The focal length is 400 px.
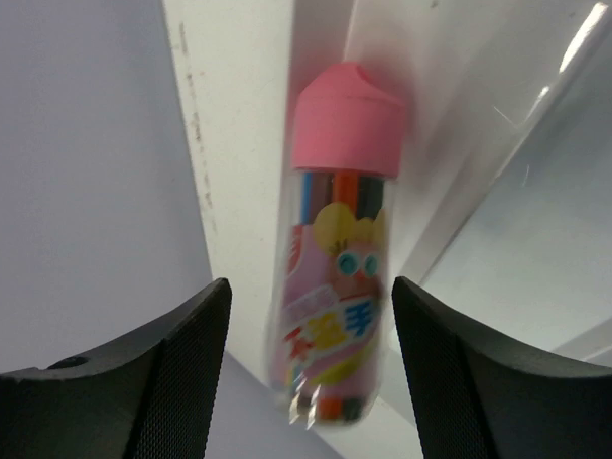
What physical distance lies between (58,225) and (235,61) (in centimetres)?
19.8

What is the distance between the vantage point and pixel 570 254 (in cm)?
14.8

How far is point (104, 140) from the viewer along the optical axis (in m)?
0.293

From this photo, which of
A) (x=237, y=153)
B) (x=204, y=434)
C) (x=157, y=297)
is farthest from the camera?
(x=157, y=297)

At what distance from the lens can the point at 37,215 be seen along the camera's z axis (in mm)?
286

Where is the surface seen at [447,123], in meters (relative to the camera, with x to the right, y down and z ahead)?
(0.054, -0.040, 0.150)

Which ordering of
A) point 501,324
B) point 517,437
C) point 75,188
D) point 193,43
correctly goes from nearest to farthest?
point 517,437 → point 501,324 → point 193,43 → point 75,188

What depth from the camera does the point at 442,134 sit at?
0.154 meters

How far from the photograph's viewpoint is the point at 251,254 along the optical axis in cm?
36.1

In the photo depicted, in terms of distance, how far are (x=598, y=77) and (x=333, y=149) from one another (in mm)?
80

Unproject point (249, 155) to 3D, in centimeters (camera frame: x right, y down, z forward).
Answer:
(-3.7, -4.8, 26.3)

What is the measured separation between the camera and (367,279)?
0.456ft

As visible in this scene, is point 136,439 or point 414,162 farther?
point 414,162

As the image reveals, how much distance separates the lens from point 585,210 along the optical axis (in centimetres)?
13.4

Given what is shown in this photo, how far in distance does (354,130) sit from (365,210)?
27 millimetres

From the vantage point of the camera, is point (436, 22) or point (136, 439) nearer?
point (136, 439)

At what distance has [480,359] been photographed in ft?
0.248

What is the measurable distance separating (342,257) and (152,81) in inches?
9.09

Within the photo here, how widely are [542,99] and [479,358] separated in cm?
8.9

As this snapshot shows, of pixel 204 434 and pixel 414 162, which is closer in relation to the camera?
pixel 204 434

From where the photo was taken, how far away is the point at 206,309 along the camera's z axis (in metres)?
0.117

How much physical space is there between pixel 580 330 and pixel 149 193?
13.17 inches

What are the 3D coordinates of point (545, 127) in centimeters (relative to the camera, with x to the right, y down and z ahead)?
(7.8, -3.3, 12.5)
